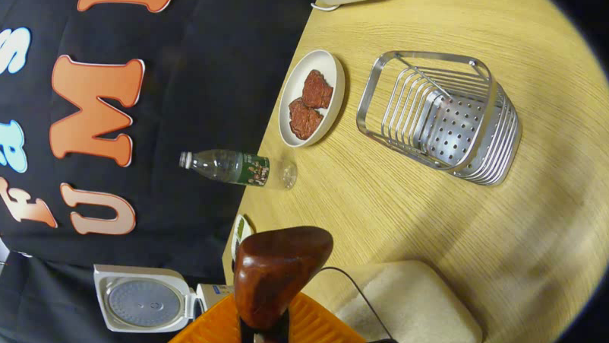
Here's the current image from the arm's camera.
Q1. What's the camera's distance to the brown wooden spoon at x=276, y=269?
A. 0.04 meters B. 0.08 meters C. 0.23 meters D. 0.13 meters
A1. B

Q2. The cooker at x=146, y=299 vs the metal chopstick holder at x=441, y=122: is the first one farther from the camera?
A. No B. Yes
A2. B

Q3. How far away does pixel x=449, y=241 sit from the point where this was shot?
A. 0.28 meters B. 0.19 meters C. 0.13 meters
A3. B

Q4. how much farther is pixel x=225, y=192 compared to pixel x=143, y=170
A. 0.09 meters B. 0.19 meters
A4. B

